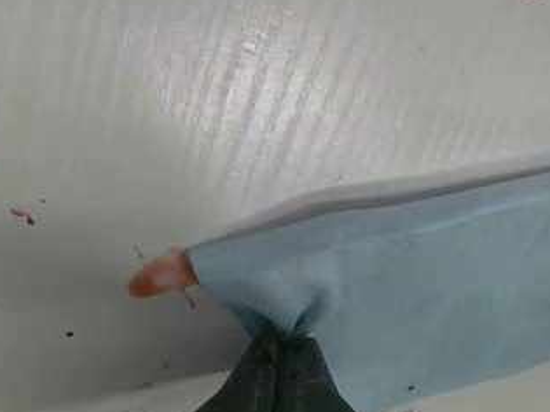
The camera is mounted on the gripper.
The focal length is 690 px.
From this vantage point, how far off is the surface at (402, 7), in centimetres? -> around 12.2 cm
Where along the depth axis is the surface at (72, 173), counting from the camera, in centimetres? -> around 11.5 cm
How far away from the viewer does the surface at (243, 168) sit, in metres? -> around 0.126 m
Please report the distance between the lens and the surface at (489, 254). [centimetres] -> around 15.9 cm
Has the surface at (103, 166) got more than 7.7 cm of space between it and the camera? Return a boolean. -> true
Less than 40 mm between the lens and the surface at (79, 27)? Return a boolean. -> false
